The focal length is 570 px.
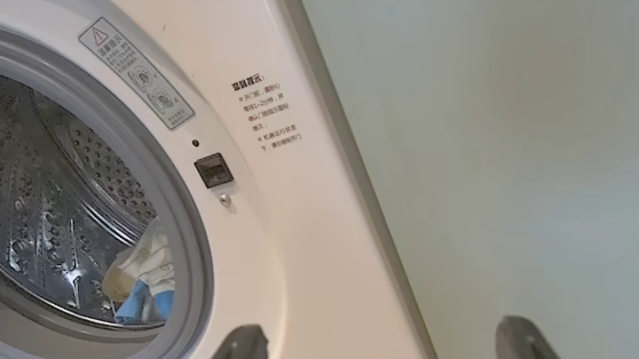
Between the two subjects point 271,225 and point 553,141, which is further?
point 271,225

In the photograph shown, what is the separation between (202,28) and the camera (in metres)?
0.351

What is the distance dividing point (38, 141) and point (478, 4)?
2.140 ft

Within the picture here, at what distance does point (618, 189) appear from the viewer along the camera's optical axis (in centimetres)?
33.2

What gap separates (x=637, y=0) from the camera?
11.45 inches

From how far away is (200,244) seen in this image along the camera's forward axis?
1.469 ft

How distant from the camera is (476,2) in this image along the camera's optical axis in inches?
12.20

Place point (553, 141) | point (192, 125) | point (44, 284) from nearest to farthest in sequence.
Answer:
1. point (553, 141)
2. point (192, 125)
3. point (44, 284)

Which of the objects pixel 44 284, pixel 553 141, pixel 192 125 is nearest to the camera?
pixel 553 141

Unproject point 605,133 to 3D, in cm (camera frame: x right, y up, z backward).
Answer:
(16.8, 2.8, -32.0)

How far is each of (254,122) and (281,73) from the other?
3.7 centimetres

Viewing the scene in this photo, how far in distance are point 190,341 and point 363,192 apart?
0.748ft

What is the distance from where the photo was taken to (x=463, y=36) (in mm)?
319

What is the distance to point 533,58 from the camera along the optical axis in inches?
12.36

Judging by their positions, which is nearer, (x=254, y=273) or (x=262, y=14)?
(x=262, y=14)

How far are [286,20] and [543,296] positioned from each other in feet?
0.812

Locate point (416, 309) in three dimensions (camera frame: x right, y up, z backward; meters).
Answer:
(0.074, -0.100, -0.417)

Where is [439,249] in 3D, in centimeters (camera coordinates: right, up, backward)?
(8.2, -4.9, -37.7)

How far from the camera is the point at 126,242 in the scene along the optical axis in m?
0.784

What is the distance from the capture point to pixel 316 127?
359 millimetres

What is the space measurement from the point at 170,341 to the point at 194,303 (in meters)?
0.058

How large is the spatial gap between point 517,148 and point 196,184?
0.747 feet
